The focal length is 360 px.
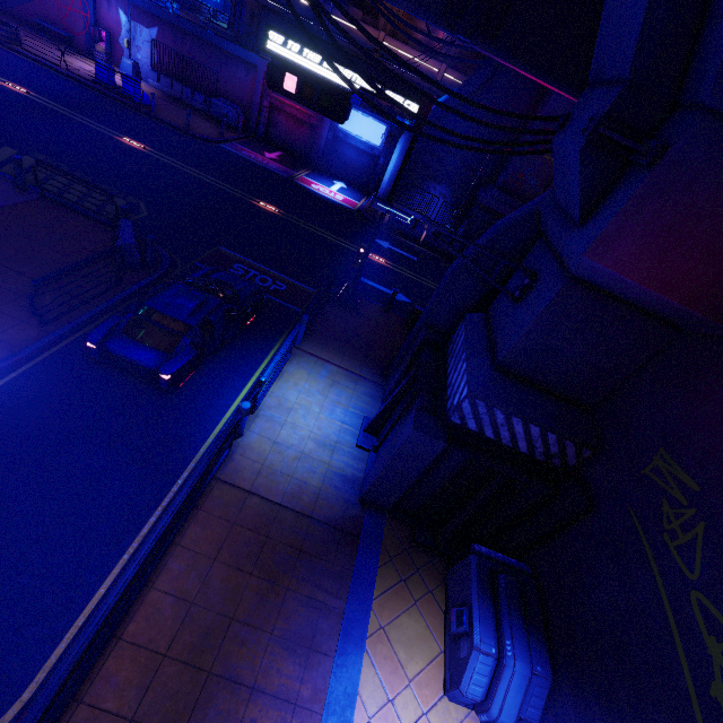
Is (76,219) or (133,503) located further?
(76,219)

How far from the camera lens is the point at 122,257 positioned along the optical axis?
33.5 feet

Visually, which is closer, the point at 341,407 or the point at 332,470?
the point at 332,470

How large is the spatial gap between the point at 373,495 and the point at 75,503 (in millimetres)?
5645

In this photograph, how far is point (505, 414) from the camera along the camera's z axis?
6.70 meters

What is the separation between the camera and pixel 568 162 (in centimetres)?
530

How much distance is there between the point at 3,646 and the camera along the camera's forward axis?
4965mm

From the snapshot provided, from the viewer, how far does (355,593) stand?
22.6 feet

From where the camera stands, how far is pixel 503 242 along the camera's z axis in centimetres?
825

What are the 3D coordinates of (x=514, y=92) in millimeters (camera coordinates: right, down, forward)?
(9216, -16222, 21766)

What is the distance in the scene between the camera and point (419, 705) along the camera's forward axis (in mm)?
6031

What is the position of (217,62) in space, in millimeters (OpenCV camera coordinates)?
(-10173, -21103, 25531)

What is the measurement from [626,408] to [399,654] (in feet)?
20.8

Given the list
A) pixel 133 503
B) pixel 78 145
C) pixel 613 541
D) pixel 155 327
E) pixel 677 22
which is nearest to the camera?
pixel 677 22

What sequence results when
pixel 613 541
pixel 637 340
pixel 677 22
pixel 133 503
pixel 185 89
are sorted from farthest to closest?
1. pixel 185 89
2. pixel 133 503
3. pixel 613 541
4. pixel 637 340
5. pixel 677 22

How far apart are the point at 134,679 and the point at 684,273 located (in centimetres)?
931

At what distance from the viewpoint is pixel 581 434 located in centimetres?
670

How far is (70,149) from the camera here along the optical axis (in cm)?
1570

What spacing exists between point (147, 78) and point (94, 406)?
101 feet

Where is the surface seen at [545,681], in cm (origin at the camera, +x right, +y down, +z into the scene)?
(298, 519, 586)

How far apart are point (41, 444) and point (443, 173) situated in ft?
85.4

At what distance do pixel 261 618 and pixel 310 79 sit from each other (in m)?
13.4

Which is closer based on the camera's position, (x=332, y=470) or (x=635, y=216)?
(x=635, y=216)
